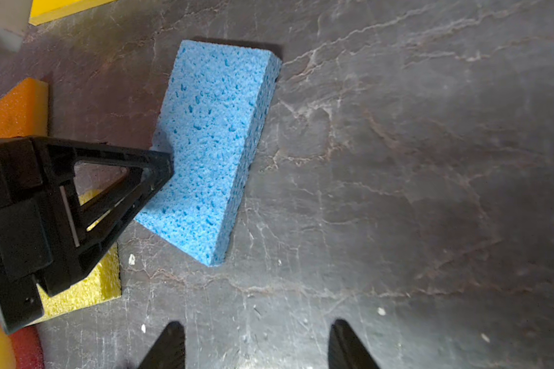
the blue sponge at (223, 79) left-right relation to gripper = Left
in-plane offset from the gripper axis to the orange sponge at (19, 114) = 22.8 centimetres left / 2.1 centimetres down
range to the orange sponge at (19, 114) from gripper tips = 33.0 centimetres
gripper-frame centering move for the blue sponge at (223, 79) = 1.8 centimetres left / 3.7 centimetres up
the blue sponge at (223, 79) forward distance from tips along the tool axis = 13.7 centimetres
